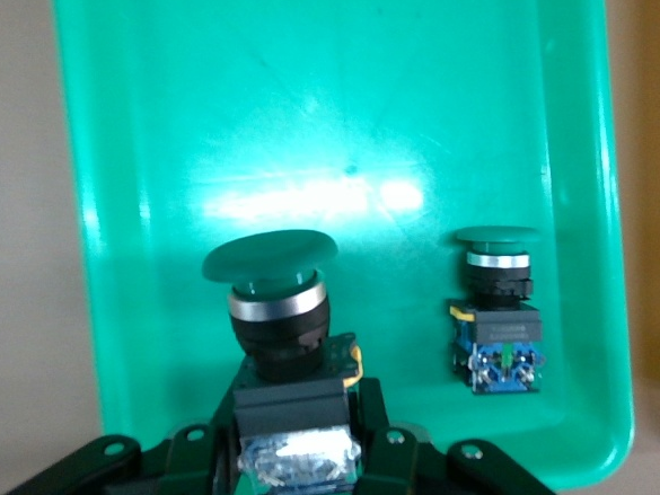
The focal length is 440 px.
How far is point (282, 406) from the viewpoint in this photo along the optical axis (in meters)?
0.128

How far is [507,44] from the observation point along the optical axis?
22.7 cm

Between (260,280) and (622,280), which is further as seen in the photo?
(622,280)

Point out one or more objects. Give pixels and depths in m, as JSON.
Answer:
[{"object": "green tray", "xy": [143, 141], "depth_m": 0.218}, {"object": "green-capped button", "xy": [271, 256], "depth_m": 0.140}]

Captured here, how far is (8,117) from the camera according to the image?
21.5 cm

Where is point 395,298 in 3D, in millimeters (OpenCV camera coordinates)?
(34, 27, 228)

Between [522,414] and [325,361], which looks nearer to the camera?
[325,361]

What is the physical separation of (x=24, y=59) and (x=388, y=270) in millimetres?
209

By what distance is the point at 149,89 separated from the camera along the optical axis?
21.8 centimetres

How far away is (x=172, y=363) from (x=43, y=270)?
7.9 centimetres

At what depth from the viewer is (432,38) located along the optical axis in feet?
0.737

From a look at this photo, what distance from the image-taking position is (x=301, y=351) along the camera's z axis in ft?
0.436

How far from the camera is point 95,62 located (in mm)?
202

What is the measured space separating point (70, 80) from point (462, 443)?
0.209m

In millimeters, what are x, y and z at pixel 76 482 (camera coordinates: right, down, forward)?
(-57, 53, 99)

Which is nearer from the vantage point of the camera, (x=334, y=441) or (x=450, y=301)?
(x=334, y=441)

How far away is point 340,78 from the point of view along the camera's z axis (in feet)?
0.731

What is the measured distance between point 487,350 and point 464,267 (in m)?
0.045
